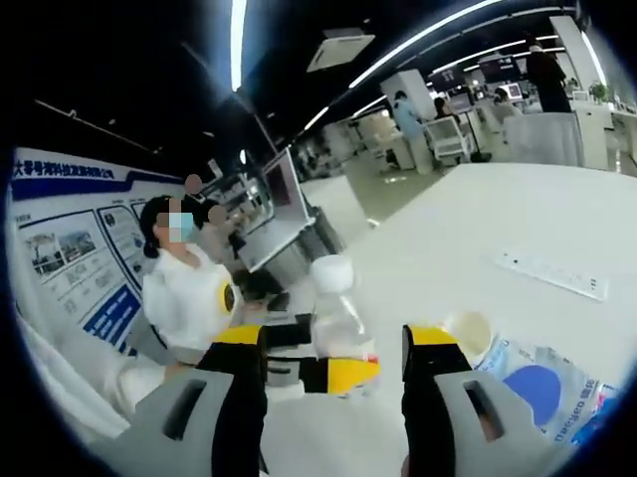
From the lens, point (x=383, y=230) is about 72.5 cm away.
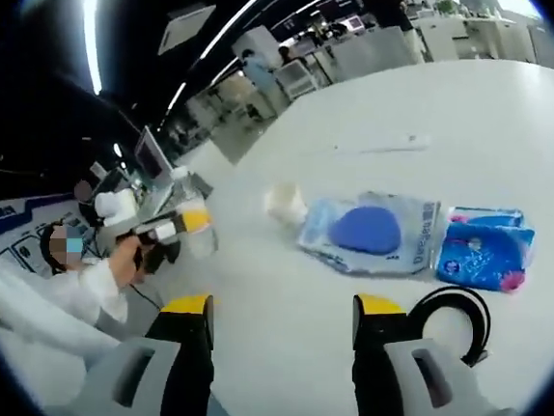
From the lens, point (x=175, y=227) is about 28.5 cm away.
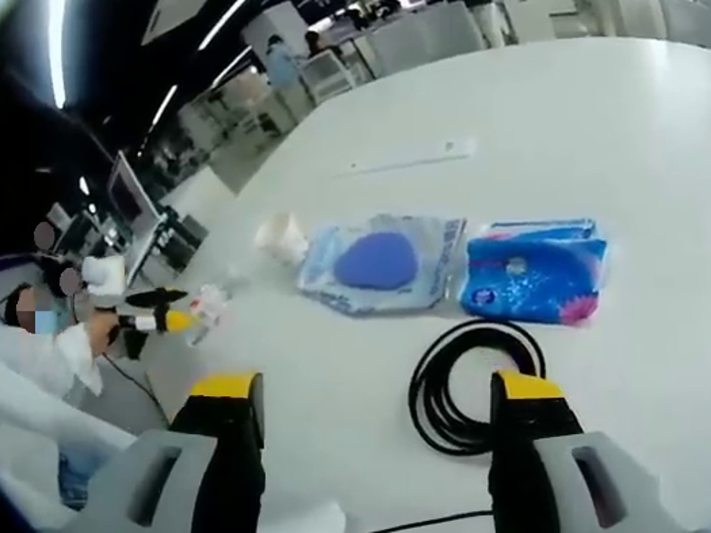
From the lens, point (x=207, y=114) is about 443.0 cm away.
